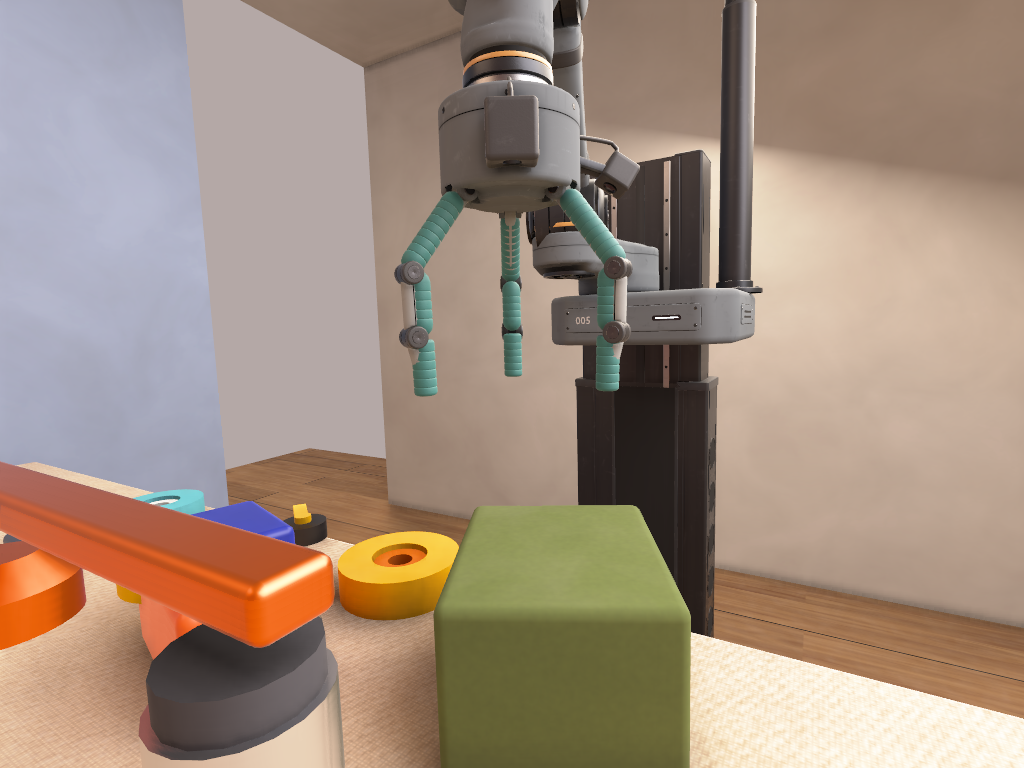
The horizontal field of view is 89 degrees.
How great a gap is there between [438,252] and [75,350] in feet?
4.913

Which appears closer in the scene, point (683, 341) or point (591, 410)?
point (683, 341)

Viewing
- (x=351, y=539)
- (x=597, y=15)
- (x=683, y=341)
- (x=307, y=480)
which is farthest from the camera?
(x=307, y=480)

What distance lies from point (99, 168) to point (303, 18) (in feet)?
3.851

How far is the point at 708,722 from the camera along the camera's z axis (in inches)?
13.49

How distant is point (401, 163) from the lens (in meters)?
2.658

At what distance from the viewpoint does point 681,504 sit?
0.990 m

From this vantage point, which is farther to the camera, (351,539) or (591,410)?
(351,539)

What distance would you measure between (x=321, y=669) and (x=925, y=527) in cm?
218.5

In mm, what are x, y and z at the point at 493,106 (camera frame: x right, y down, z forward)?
(-11, -161, 305)

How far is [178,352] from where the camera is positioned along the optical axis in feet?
6.096

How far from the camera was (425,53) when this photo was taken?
251.3cm

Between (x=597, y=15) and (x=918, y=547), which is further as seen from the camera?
(x=597, y=15)

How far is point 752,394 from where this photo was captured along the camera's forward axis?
1951mm

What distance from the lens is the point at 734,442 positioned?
2.001 meters

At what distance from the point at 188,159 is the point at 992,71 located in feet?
8.456

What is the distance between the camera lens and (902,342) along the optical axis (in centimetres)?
170.7

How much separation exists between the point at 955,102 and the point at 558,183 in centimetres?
193.2

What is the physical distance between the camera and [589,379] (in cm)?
105.5

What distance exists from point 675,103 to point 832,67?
505 millimetres

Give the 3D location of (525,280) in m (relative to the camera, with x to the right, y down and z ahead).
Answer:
(0.061, -0.469, 2.376)

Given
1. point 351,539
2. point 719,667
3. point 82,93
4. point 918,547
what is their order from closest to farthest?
point 719,667
point 82,93
point 918,547
point 351,539

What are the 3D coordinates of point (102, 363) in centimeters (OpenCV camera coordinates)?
(-129.7, -6.5, 166.2)
